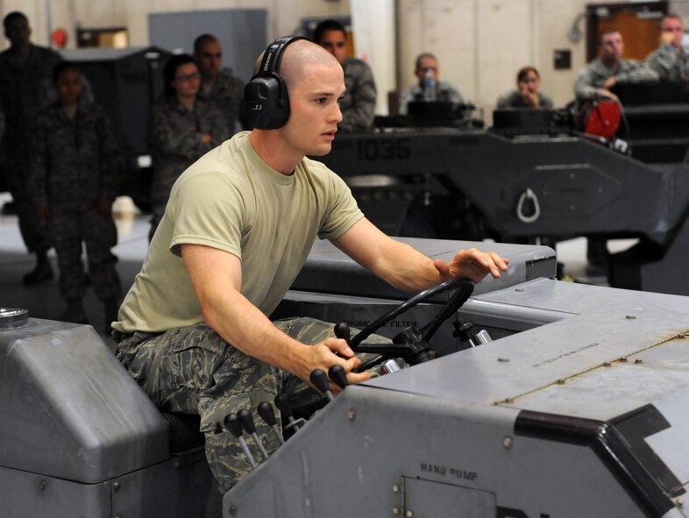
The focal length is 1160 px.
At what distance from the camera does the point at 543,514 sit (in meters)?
2.00

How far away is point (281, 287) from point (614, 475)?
1329 millimetres

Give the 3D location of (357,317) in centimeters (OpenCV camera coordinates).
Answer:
(4, 17, 336)

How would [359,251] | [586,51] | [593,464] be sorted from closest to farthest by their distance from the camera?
[593,464] < [359,251] < [586,51]

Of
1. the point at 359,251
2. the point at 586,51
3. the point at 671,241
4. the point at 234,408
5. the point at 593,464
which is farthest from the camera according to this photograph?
the point at 586,51

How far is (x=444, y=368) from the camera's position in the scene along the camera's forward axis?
7.62 ft

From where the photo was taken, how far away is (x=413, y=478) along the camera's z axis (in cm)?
215

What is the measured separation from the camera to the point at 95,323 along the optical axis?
7.59 m

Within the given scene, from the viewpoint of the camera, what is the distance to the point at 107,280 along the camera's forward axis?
7.52 m

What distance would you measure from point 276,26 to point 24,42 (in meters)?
7.14

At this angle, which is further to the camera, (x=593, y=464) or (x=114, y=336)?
(x=114, y=336)

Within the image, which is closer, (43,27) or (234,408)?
(234,408)

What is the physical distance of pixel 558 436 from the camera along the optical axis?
196cm

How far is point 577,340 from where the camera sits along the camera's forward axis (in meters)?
2.56

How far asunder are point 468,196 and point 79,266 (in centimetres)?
264

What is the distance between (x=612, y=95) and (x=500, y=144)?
1298 mm

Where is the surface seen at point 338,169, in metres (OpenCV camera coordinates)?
(-0.03, -0.52, 6.69)

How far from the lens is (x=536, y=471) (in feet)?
6.56

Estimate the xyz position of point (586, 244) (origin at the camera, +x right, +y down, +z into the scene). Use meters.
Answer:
(2.21, -0.14, 10.62)

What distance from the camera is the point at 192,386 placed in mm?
2809

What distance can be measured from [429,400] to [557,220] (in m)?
4.78

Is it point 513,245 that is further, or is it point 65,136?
point 65,136

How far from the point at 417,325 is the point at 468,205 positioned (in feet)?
12.3
